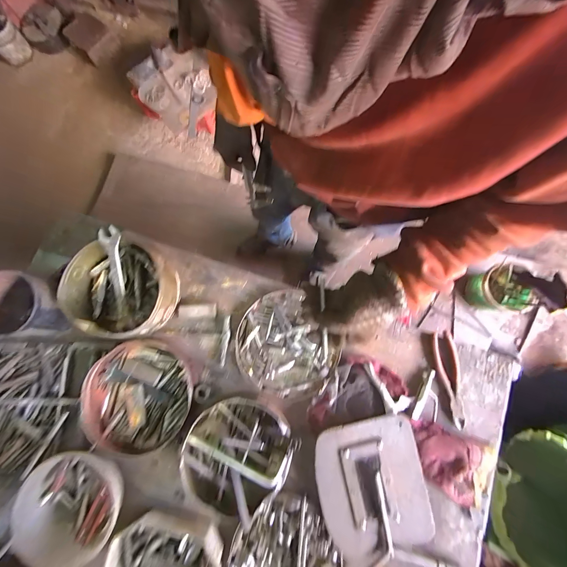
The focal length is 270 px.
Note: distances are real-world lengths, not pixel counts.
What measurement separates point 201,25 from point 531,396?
1149 mm

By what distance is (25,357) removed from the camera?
53.3 centimetres

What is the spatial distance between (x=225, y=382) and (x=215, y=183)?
1.099 m

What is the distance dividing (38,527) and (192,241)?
97.1 centimetres

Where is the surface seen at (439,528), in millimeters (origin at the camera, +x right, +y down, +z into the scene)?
(269, 421, 473)

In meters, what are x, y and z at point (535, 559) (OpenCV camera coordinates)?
(0.563, 0.615, 0.613)

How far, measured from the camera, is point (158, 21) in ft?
5.036

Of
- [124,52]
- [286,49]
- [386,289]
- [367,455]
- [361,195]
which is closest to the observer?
[286,49]

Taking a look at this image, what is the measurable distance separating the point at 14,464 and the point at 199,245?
89.4cm

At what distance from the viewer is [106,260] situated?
1.809ft

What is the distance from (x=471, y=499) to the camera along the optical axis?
0.456 metres

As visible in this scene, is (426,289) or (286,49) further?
(426,289)

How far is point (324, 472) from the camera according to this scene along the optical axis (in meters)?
0.472

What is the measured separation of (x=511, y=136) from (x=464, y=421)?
51.0 centimetres

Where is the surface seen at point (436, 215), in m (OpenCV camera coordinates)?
(0.203, -0.089, 0.364)

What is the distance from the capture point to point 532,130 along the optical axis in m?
0.163

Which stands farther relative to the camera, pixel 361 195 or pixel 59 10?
pixel 59 10

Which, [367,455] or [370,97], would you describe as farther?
[367,455]

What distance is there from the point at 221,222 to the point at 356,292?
102.1 centimetres

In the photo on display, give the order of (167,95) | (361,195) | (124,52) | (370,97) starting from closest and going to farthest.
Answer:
(370,97)
(361,195)
(167,95)
(124,52)

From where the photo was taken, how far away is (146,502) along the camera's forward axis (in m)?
0.495

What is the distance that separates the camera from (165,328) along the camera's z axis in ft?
1.845

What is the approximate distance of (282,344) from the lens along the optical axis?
0.548 meters
